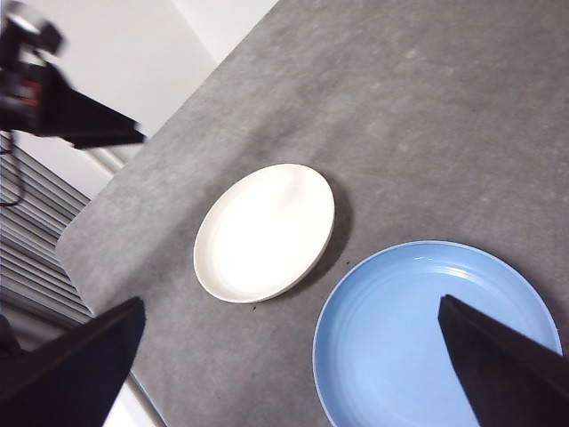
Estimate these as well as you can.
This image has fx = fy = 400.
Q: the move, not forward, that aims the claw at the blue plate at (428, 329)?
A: Right 12.2 centimetres; down 15.6 centimetres.
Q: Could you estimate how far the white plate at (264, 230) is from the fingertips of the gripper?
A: About 40.0 centimetres.
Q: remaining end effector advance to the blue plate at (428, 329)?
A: About 19.3 centimetres.
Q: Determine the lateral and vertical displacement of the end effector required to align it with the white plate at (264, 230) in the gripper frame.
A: Left 3.5 centimetres; down 13.9 centimetres.
